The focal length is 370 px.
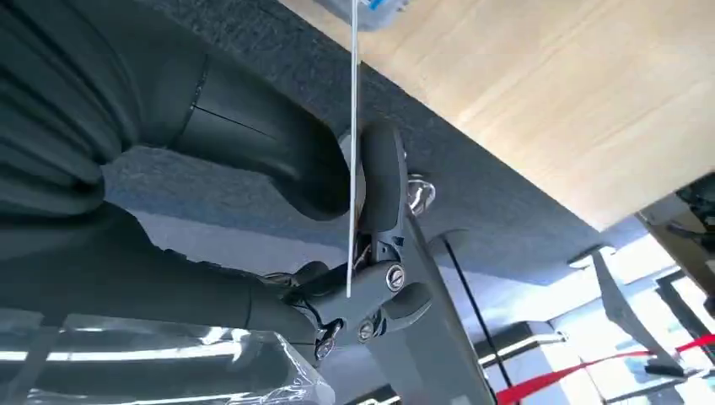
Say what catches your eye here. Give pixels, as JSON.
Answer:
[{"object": "thin white card", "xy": [354, 126]}]

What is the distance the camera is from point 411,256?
1.172 meters
